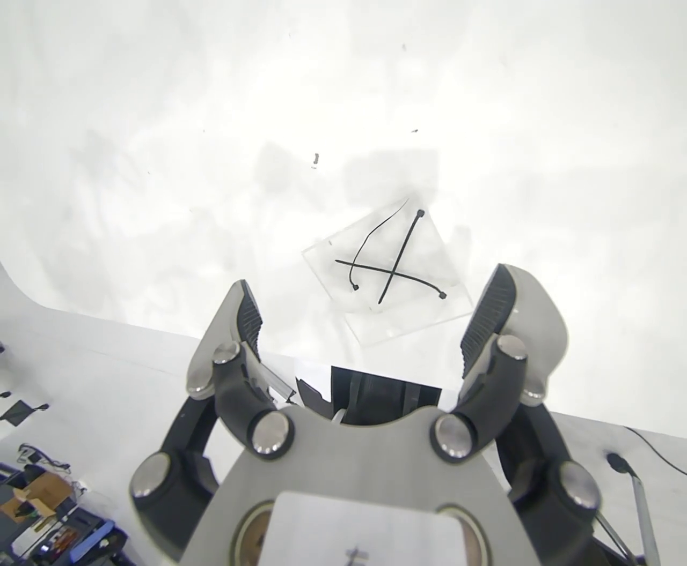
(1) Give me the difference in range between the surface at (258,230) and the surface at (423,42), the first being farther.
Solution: roughly 8cm
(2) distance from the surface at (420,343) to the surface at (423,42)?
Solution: roughly 23cm
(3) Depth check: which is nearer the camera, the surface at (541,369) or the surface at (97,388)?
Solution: the surface at (541,369)
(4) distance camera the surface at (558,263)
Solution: roughly 18cm
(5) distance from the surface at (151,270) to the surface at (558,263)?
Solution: roughly 40cm
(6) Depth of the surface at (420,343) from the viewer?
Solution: roughly 23cm
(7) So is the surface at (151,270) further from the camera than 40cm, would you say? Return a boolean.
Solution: false
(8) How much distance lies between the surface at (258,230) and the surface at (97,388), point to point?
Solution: roughly 268cm
